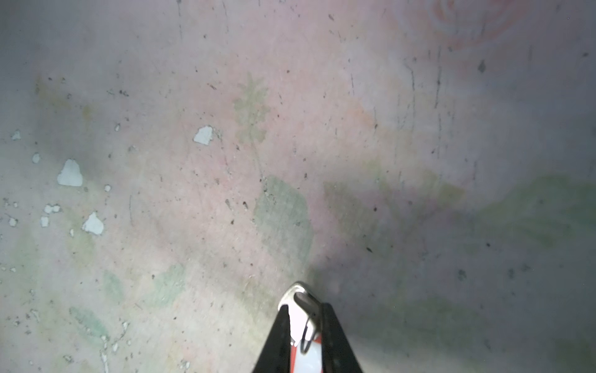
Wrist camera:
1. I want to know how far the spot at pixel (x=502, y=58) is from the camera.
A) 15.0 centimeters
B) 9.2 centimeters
B
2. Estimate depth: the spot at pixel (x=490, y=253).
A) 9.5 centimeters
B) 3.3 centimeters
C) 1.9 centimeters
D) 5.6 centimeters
A
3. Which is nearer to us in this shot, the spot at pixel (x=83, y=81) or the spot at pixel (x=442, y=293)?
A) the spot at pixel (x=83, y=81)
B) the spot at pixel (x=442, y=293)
B
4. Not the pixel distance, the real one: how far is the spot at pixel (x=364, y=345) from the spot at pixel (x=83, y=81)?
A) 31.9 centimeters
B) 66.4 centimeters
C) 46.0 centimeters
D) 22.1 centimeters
D
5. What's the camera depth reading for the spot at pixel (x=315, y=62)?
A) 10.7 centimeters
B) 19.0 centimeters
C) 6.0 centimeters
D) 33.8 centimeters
A
